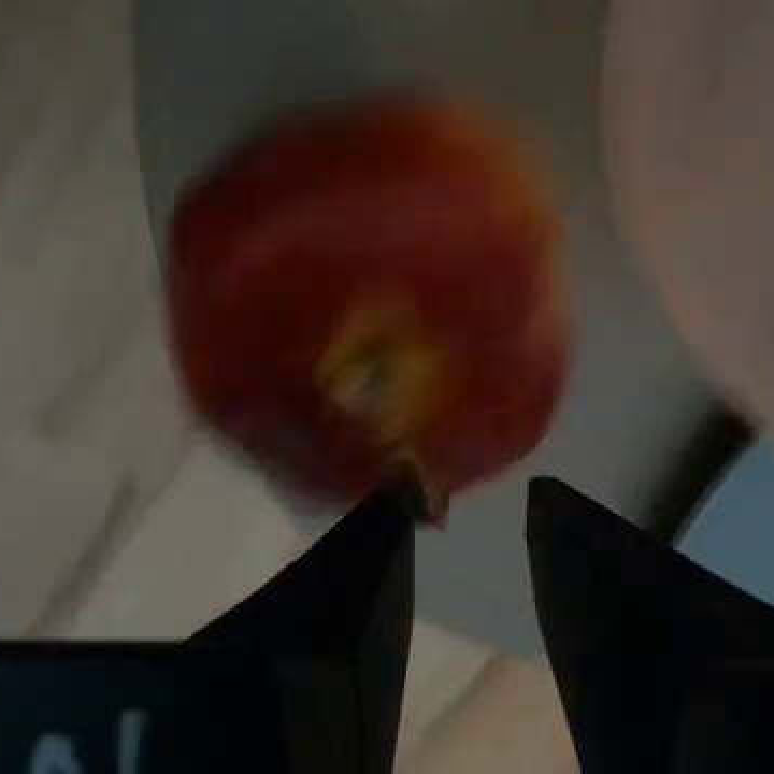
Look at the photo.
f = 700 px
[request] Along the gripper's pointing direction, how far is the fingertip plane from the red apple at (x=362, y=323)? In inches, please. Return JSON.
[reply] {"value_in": 0.4}
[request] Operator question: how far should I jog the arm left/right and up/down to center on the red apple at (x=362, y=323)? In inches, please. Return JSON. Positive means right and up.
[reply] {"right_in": -0.8, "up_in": 1.1}
